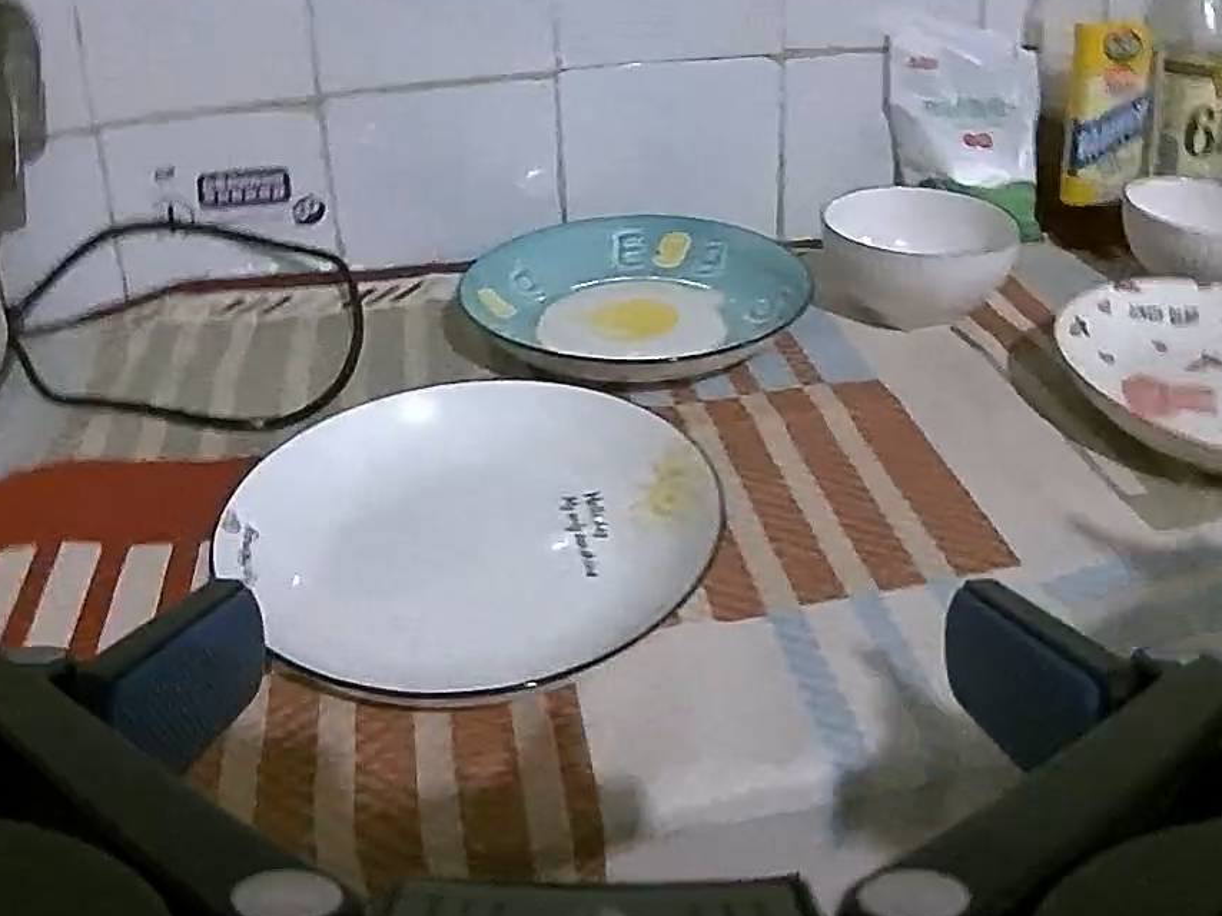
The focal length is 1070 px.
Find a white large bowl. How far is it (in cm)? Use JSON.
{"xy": [942, 266], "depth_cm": 55.7}
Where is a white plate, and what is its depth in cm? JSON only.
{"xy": [474, 538], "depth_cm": 44.5}
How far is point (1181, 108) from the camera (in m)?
0.686
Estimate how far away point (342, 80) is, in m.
0.652
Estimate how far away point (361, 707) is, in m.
0.362
